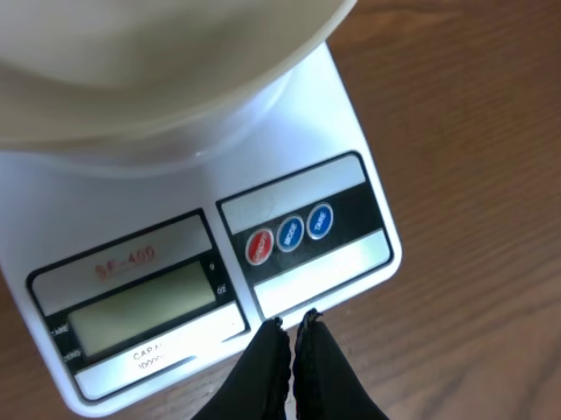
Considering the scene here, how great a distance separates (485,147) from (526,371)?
0.410 feet

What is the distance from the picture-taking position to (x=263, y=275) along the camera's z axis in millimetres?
159

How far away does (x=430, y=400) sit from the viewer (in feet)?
0.611

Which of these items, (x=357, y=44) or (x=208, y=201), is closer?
(x=208, y=201)

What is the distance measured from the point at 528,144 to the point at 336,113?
5.10 inches

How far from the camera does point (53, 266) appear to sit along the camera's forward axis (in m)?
0.140

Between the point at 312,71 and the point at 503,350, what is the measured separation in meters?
0.175

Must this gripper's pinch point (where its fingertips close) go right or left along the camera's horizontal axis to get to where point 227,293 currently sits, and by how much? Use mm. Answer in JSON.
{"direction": "left", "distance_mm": 25}

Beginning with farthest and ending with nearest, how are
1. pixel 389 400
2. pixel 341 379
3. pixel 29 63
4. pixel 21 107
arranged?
pixel 389 400 → pixel 29 63 → pixel 21 107 → pixel 341 379

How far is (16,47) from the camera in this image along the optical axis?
0.439ft

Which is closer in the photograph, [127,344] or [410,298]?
[127,344]

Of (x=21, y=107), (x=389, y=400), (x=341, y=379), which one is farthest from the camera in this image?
(x=389, y=400)

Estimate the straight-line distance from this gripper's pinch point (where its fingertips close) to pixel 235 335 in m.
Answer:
0.067

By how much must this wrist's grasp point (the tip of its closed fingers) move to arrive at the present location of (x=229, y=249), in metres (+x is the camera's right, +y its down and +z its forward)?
(-0.024, -0.018, 0.061)

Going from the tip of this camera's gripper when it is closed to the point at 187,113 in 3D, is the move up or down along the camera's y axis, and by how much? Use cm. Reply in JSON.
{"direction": "up", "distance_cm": 5.3}

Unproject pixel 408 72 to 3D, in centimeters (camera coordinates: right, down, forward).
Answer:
(7.0, -7.5, 20.4)

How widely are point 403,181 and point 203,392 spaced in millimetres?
139

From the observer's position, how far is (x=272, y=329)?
8.4 centimetres

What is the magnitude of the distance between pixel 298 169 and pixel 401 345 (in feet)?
0.337

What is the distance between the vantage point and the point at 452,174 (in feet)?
0.664

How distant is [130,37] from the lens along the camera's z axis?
0.473 ft

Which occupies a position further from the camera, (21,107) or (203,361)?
(203,361)

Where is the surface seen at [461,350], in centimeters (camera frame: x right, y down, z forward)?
(9.4, 7.3, 19.3)

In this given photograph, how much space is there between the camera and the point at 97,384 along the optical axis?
0.144 m

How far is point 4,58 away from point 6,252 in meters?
0.067

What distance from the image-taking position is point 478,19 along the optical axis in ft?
0.712

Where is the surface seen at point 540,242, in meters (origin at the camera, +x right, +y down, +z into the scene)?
(0.149, 0.018, 0.209)
